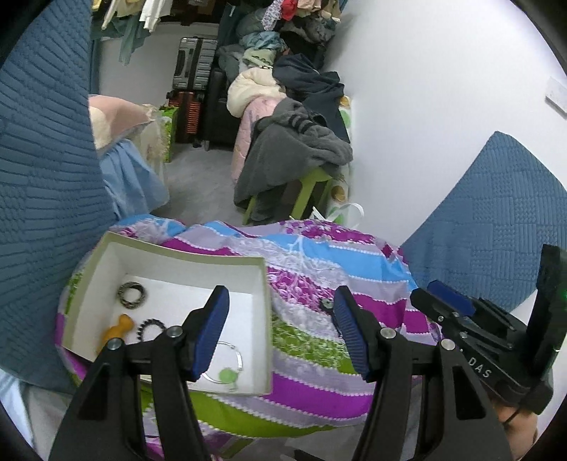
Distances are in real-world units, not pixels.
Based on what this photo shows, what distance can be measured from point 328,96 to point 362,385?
1.100 meters

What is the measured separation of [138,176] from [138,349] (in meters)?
0.521

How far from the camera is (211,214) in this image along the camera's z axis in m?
1.055

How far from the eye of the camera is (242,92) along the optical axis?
0.991 meters

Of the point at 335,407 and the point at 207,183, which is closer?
the point at 335,407

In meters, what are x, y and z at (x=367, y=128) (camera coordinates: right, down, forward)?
(0.384, -0.467, 0.830)

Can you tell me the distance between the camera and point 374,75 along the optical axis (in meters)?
0.741

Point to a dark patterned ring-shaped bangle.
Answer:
(132, 294)

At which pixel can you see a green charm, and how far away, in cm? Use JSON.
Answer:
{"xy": [227, 371], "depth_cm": 25.8}

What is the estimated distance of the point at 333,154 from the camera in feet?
2.274

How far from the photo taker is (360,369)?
0.067 m

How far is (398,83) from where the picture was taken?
0.612m

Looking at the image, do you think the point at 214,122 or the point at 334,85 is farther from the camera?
the point at 214,122

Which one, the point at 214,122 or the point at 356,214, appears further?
the point at 214,122

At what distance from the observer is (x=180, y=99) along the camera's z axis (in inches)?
46.55

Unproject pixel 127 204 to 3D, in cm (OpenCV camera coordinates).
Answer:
(-35.2, -6.8, 40.5)

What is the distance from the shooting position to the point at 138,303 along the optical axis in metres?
0.281

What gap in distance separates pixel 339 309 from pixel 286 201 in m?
1.175

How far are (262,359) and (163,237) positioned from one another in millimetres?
282
